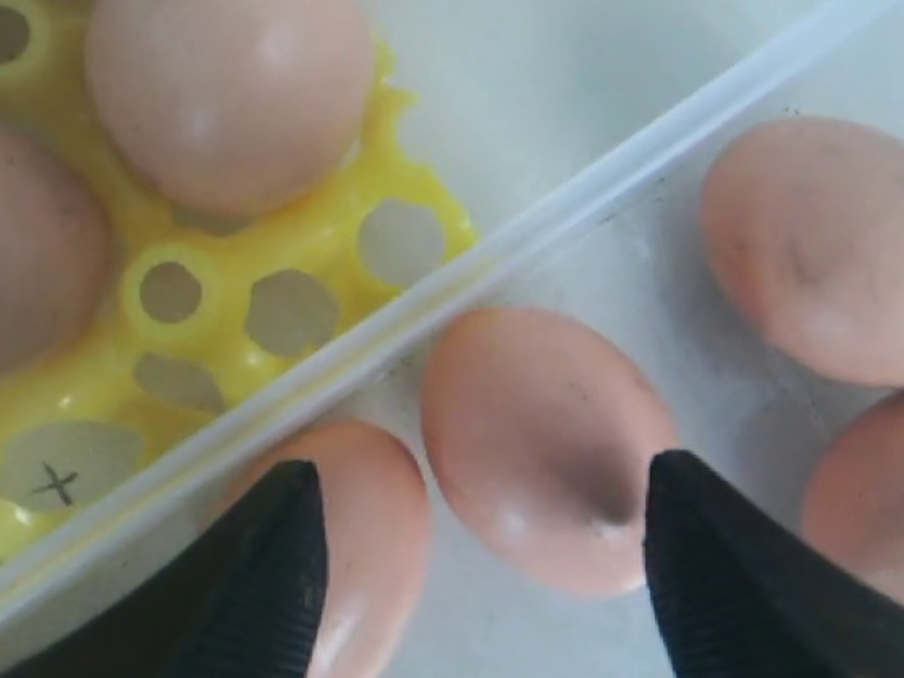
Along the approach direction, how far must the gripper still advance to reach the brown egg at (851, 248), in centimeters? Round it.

3 centimeters ahead.

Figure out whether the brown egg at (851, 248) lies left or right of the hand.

Pretty sure it's right.

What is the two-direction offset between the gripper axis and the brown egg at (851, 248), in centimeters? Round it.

Go 6 centimeters right and 3 centimeters up.

